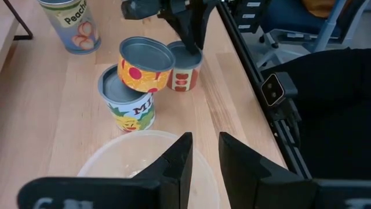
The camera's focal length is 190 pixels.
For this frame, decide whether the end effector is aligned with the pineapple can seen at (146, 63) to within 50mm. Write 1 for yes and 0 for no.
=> 0
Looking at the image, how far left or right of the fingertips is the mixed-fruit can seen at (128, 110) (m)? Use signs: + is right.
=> -0.08
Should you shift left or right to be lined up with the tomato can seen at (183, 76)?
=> left
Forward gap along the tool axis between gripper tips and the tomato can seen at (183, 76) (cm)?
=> 20
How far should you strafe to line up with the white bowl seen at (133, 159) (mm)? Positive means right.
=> -83
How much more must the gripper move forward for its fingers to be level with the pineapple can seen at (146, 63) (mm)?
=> 118
